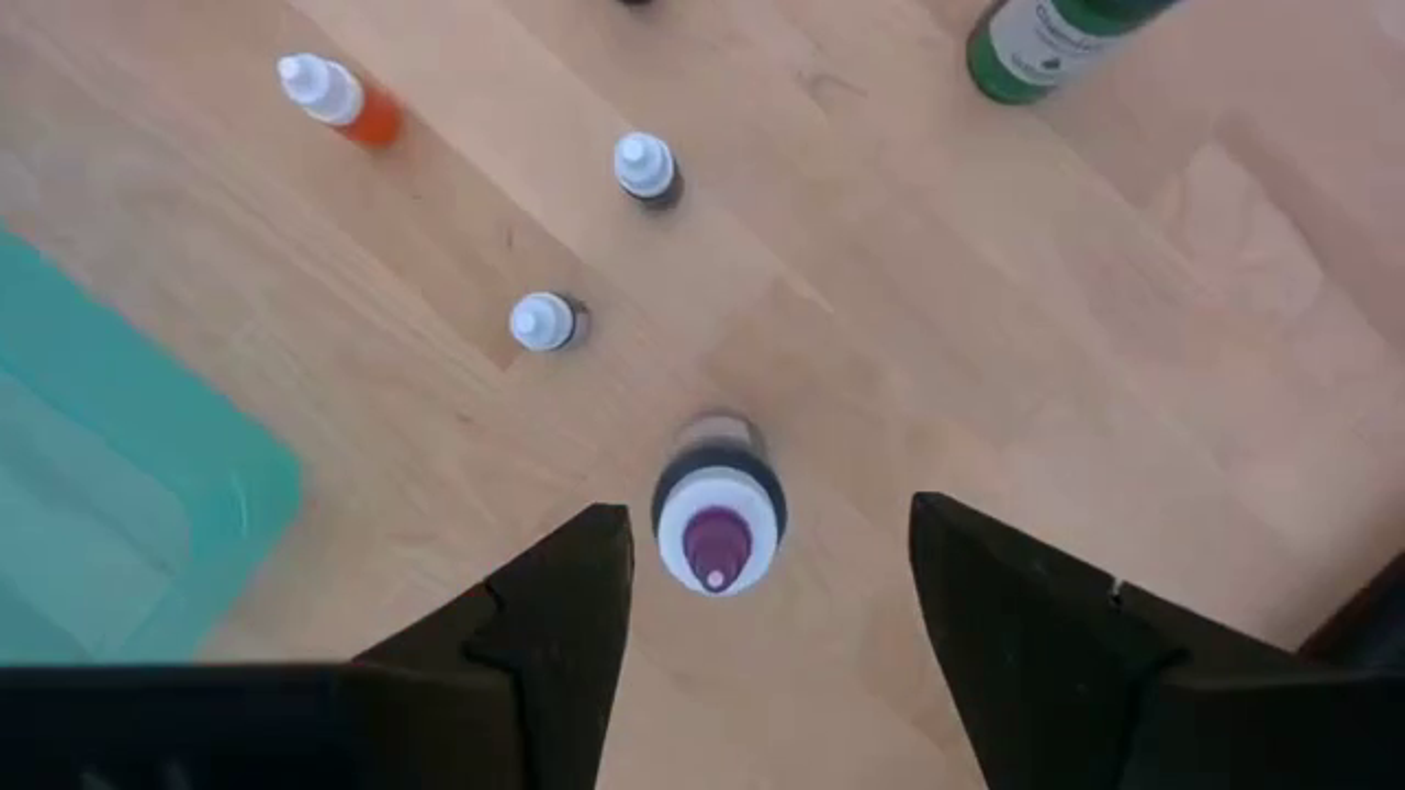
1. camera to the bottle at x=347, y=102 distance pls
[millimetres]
217
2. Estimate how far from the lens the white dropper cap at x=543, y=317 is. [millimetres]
213
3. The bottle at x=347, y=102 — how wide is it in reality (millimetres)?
17
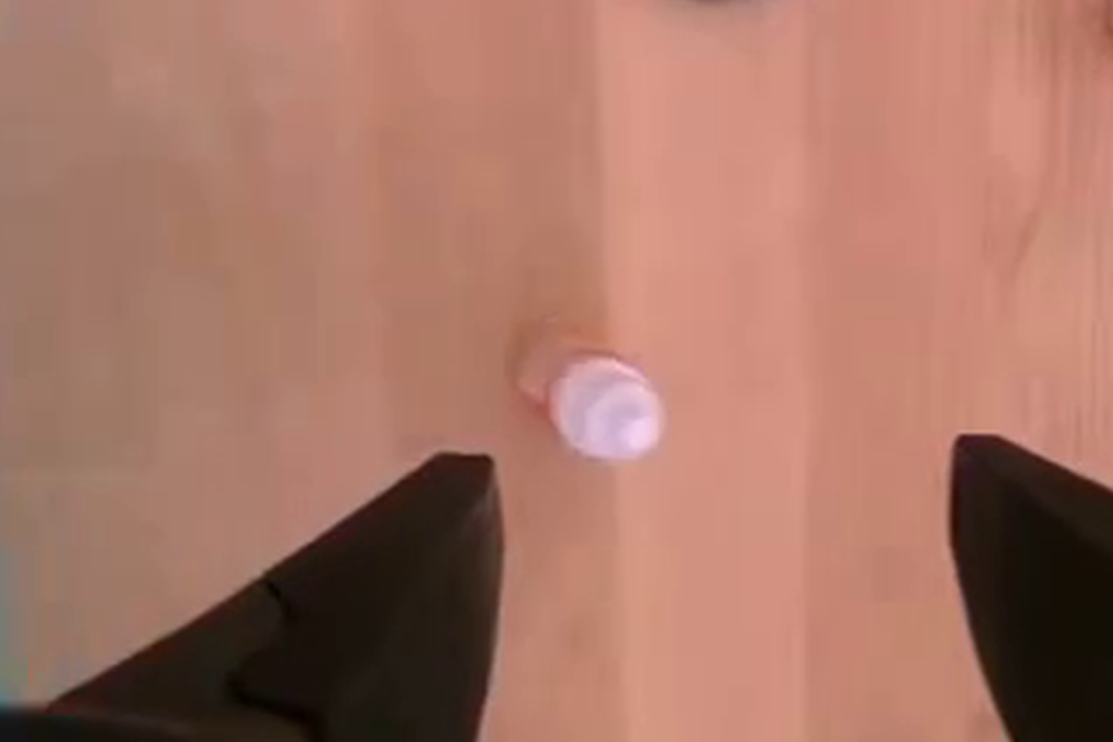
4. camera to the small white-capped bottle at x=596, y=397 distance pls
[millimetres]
211
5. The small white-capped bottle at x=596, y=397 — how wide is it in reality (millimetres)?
19
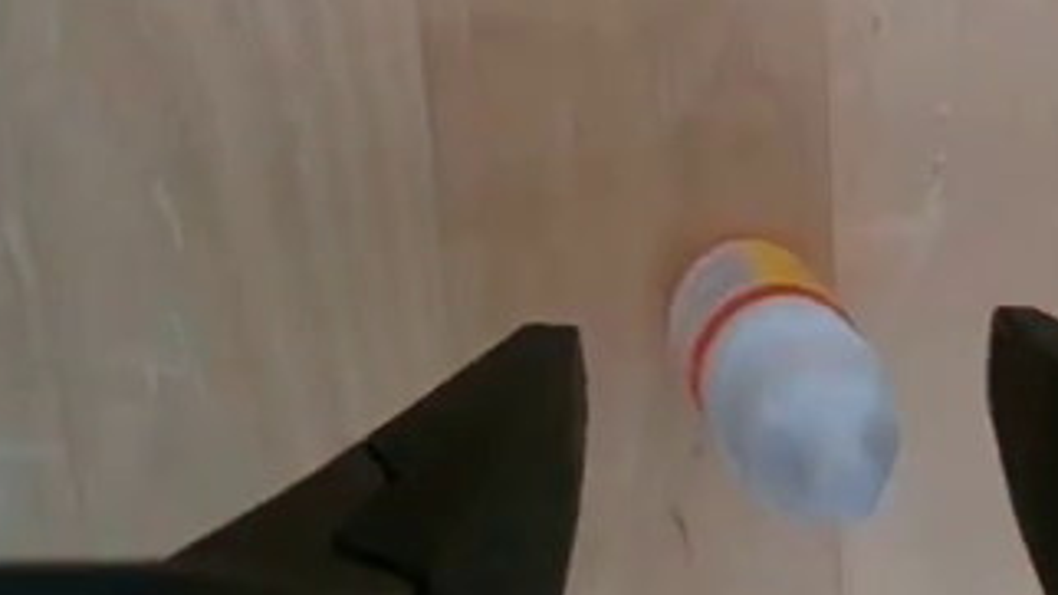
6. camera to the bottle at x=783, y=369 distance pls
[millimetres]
104
